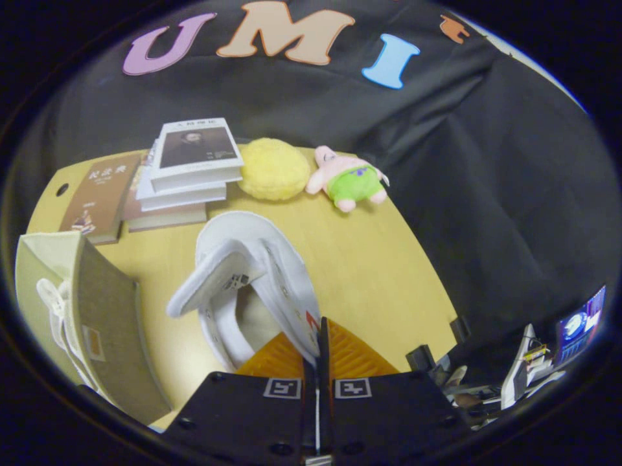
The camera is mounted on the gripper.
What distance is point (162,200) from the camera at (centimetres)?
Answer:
approximately 30.5 cm
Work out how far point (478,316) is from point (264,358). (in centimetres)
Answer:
approximately 105.0 cm
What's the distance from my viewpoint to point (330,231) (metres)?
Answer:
approximately 0.471 m
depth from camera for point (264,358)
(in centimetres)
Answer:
approximately 9.0 cm
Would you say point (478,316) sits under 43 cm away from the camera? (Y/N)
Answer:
N
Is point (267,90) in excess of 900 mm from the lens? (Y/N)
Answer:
N
